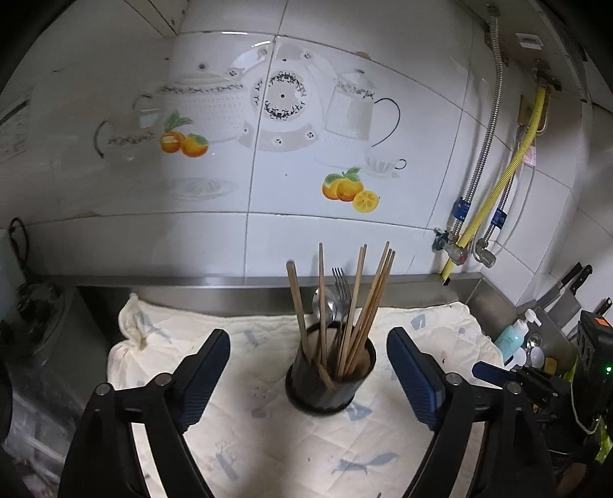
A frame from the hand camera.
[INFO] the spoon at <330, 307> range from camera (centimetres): 34
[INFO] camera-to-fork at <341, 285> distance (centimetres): 34
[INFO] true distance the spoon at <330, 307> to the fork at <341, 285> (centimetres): 4
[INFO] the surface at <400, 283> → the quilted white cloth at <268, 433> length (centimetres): 37
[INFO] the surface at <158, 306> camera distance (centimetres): 33
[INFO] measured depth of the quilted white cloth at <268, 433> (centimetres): 27
